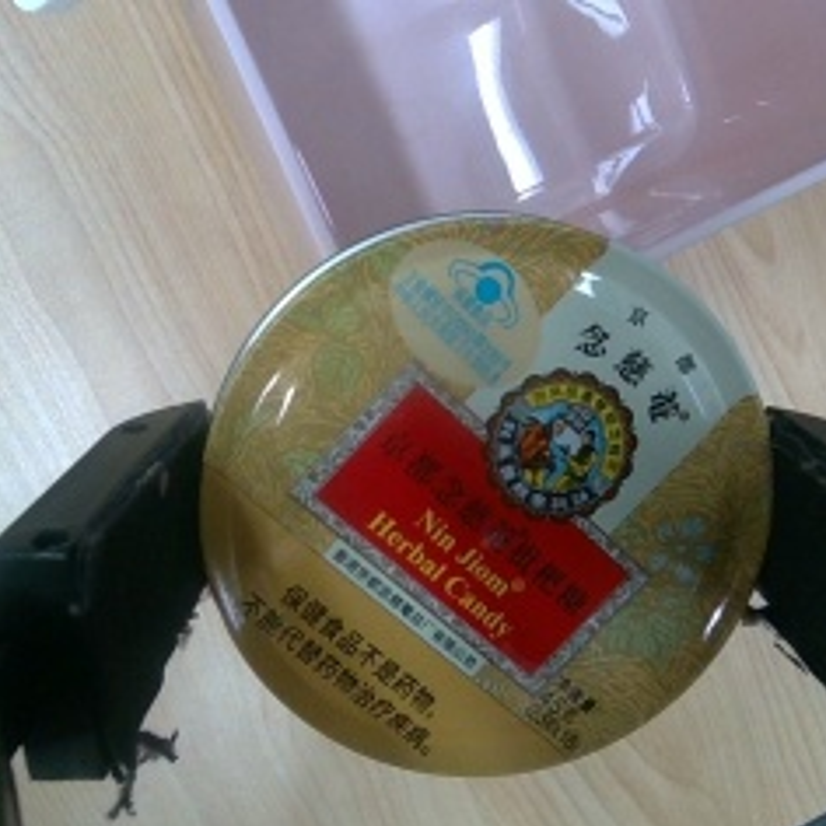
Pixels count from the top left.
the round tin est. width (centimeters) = 6.4
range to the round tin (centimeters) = 8.4
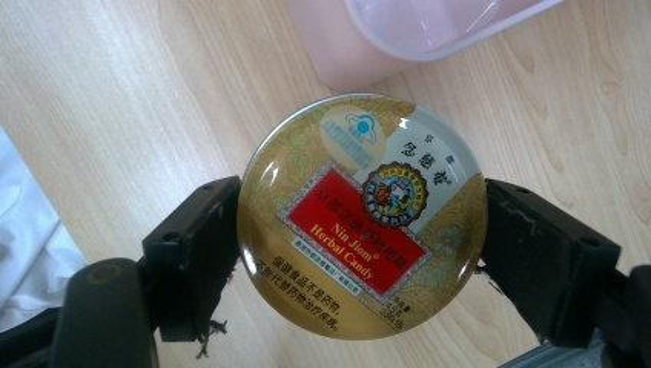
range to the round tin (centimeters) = 8.4
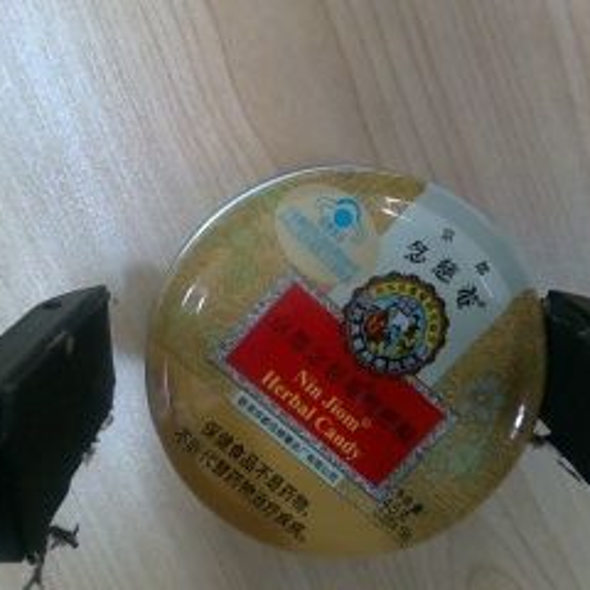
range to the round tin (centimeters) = 9.3
